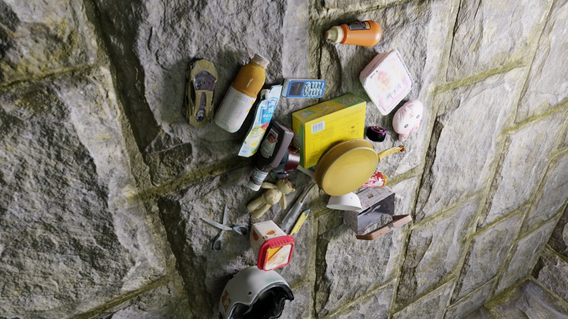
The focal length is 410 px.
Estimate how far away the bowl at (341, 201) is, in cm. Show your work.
Opposite edges: (326, 205), (361, 205)
True size ≈ 11.6 cm
Size in the image = 361 − 326 = 35 px
Depth = focal length × true size ÷ size in the image = 410 × 11.6 ÷ 35 = 135.9 cm
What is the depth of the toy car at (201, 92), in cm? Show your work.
Opposite edges: (203, 58), (196, 126)
True size ≈ 15.3 cm
Size in the image = √((203 − 196)² + (126 − 58)²) = 68 px
Depth = focal length × true size ÷ size in the image = 410 × 15.3 ÷ 68 = 92.2 cm
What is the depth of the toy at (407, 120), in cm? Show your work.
Opposite edges: (406, 102), (406, 138)
True size ≈ 12.1 cm
Size in the image = 138 − 102 = 36 px
Depth = focal length × true size ÷ size in the image = 410 × 12.1 ÷ 36 = 137.8 cm
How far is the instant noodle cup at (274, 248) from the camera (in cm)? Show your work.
Opposite edges: (271, 220), (271, 269)
True size ≈ 15.2 cm
Size in the image = 269 − 220 = 49 px
Depth = focal length × true size ÷ size in the image = 410 × 15.2 ÷ 49 = 127.2 cm
